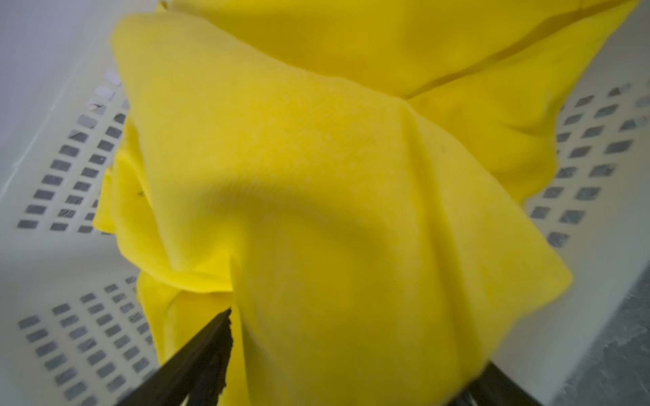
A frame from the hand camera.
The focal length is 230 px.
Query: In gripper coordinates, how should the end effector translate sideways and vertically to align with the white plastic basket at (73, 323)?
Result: 166 millimeters left, then 47 millimeters down
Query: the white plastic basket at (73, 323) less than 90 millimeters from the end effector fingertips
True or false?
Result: False
